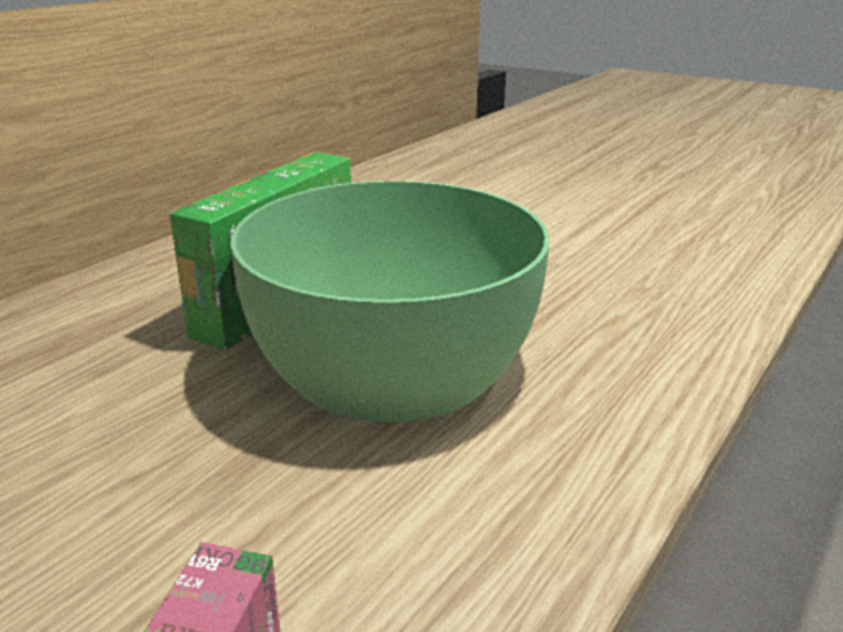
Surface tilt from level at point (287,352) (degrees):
78°
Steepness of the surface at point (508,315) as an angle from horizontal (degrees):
86°
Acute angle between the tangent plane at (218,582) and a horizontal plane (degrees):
0°
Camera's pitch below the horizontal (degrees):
28°
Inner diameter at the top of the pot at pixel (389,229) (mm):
196 millimetres
